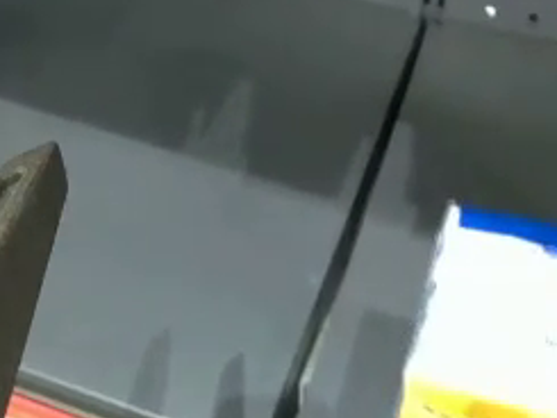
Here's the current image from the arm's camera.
i need the depth for pixel 328,232
Use m. Reply in plain English.

About 0.358 m from the camera.

What distance separates pixel 164,17 from pixel 185,321 in m? Reply in plain English.

About 0.204 m.

Compare pixel 164,17 with pixel 185,321: which one is closer to the camera? Reply in plain English.

Pixel 185,321 is closer to the camera.

Work out which of pixel 321,262 and pixel 194,55 is closer to the camera. Reply in plain English.

Pixel 321,262 is the nearer one.

